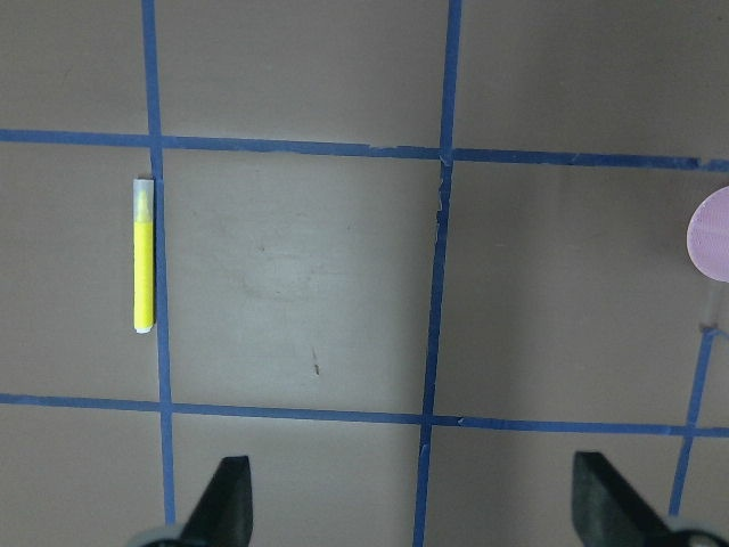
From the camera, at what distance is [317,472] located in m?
0.50

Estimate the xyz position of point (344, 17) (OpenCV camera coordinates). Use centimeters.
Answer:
(-1.8, -20.0, 41.0)

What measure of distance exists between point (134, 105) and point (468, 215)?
0.29 m

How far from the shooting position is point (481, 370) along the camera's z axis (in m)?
0.47

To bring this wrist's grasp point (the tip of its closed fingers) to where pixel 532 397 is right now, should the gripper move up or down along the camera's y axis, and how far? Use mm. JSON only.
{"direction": "down", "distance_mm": 53}

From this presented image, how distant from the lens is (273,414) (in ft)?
1.60

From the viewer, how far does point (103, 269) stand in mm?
460

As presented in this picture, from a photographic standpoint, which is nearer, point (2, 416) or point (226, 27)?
point (226, 27)

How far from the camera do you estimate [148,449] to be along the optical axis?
1.635ft

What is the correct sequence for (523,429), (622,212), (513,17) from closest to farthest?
(513,17), (622,212), (523,429)

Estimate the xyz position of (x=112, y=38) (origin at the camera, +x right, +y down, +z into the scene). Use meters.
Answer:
(-0.202, -0.188, 0.417)

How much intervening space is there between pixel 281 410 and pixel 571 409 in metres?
0.26

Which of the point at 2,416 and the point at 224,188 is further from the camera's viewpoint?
the point at 2,416

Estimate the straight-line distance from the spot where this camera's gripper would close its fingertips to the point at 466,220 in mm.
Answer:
310

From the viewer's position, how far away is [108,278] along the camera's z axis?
0.46 m

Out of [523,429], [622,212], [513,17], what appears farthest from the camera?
[523,429]

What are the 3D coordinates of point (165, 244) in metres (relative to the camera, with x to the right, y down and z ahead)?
(-0.173, -0.027, 0.453)

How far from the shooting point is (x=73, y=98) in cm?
42.8

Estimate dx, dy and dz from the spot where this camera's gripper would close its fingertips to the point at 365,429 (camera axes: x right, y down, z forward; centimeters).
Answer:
(-1.5, 8.4, 32.9)

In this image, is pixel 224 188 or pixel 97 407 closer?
pixel 224 188

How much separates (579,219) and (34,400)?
0.52 meters

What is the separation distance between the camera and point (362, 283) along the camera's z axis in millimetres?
458

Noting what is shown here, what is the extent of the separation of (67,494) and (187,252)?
274mm

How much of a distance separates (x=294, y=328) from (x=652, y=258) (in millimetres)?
313

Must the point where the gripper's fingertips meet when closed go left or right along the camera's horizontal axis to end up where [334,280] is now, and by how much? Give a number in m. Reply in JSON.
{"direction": "left", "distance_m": 0.041}

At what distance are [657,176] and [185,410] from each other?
459 millimetres

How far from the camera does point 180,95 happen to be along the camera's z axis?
0.43m
